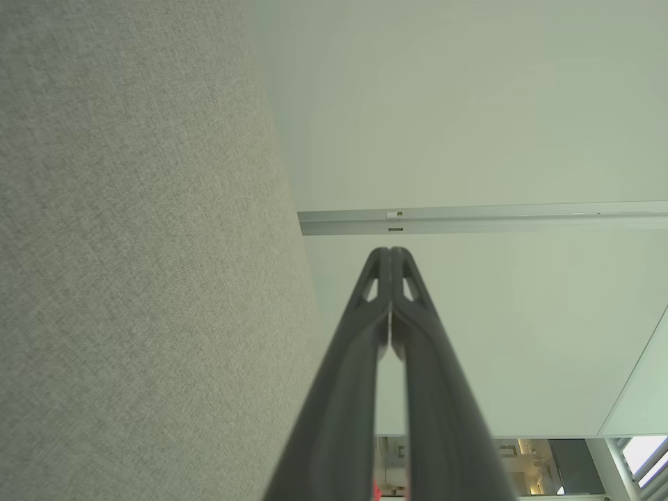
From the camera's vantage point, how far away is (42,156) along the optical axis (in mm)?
149

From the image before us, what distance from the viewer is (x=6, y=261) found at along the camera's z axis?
0.14 meters

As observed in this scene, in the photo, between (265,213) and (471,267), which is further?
(471,267)

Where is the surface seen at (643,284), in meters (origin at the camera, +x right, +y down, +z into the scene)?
(0.819, 0.093, 0.786)

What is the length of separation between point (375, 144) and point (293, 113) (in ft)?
0.57

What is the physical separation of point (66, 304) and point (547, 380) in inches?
50.92

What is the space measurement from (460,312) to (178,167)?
0.88 meters

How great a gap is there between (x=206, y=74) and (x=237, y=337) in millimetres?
208

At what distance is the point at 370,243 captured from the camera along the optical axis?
2.753ft

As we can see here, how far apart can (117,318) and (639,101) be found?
850mm

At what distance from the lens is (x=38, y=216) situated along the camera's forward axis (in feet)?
0.49

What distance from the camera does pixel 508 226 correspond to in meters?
0.76

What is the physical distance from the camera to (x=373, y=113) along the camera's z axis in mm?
657

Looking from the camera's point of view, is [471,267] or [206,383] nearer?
[206,383]

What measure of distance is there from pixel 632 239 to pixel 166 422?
0.97 metres

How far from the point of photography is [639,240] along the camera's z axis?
2.352 feet

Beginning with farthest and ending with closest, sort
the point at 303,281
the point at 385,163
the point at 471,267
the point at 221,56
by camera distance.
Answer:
the point at 471,267, the point at 385,163, the point at 303,281, the point at 221,56

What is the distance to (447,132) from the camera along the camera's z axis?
2.147 feet

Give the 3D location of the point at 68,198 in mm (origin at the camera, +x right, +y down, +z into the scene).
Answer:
(-116, -23, 160)

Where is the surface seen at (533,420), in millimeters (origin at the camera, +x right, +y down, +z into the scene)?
(748, 644, 1193)

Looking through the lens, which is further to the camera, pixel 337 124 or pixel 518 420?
pixel 518 420

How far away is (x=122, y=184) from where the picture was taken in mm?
187

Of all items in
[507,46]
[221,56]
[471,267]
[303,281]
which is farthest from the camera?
[471,267]
